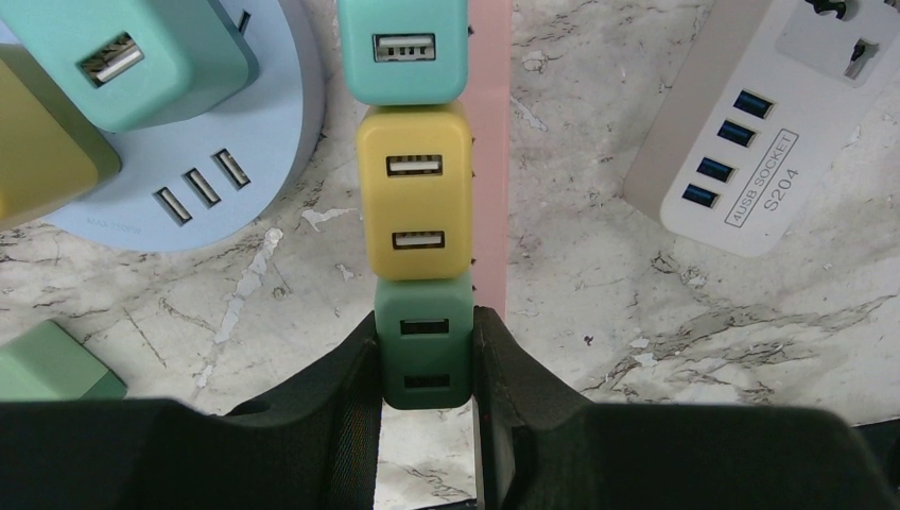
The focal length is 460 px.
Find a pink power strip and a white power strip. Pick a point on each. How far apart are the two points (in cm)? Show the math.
Pink power strip: pixel (485, 96), depth: about 13.9 cm
White power strip: pixel (789, 69), depth: about 13.8 cm
Gap in the image plane: about 9.2 cm
Depth gap = 13.9 - 13.8 = 0.1 cm
Distance = sqrt(gap in the image plane^2 + depth gap^2) = sqrt(9.2^2 + 0.1^2) = 9.2 cm
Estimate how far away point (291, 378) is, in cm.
8.7
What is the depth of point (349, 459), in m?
0.077
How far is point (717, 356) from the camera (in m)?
0.221
